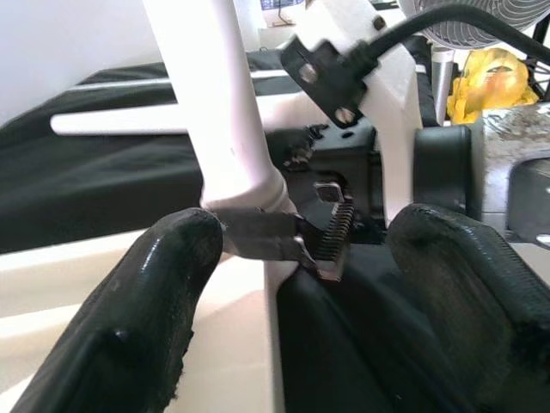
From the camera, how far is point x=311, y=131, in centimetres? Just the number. 16.9
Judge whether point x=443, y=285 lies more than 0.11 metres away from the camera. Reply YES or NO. NO
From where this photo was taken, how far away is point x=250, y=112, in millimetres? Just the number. 169
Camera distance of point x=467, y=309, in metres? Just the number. 0.066
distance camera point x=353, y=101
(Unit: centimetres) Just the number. 12.7
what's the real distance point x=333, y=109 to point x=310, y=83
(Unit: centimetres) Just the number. 1.3
